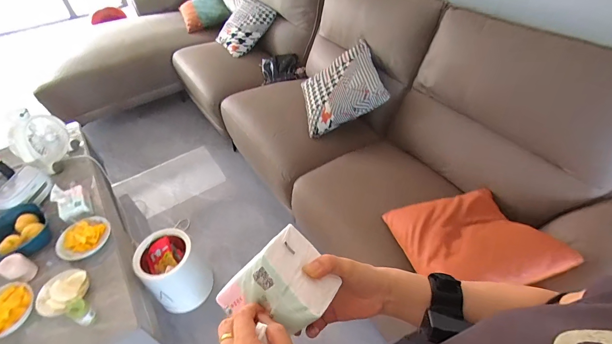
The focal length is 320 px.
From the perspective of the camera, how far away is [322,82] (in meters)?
1.370

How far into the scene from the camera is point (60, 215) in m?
1.177

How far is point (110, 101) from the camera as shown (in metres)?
1.989

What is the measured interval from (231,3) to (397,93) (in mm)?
1294

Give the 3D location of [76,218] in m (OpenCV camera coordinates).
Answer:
(-0.871, 0.176, 1.200)

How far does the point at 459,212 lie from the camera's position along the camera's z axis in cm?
100.9

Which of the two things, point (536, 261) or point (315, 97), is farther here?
point (315, 97)

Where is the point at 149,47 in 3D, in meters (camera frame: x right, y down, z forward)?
(-0.970, -0.775, 1.962)

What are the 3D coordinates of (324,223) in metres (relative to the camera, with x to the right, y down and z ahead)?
(0.077, 0.212, 1.290)

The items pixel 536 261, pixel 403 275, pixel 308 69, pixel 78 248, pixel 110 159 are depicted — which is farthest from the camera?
pixel 110 159

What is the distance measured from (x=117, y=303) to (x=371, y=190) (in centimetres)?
95.9

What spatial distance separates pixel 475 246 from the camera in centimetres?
89.0

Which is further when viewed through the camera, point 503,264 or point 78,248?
point 78,248

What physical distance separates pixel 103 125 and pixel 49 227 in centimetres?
103.6

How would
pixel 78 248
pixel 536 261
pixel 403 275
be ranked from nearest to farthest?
pixel 403 275
pixel 536 261
pixel 78 248

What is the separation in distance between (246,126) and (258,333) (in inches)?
49.91

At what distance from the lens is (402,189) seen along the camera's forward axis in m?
1.233

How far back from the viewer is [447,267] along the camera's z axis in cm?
85.8

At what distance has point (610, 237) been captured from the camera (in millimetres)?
1004

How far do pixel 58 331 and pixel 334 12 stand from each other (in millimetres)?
1488

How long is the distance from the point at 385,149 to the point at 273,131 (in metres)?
0.491

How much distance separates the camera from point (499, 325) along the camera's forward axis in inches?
10.57

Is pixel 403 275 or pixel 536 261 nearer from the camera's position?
pixel 403 275
